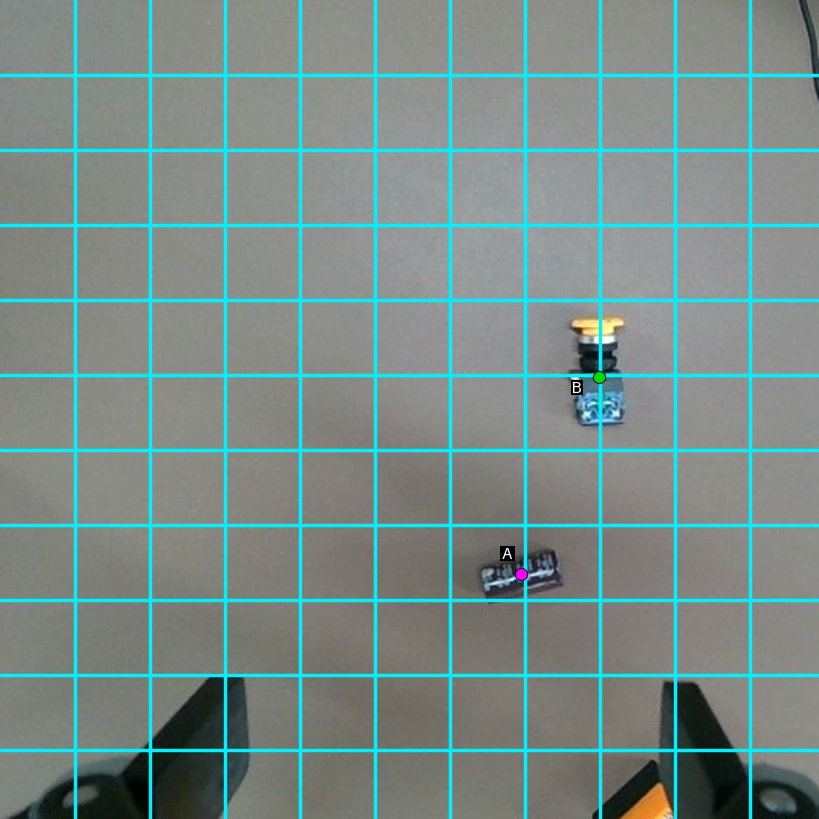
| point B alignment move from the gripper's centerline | 82 millimeters to the right / 65 millimeters up |
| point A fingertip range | 394 millimeters |
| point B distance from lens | 525 millimeters |
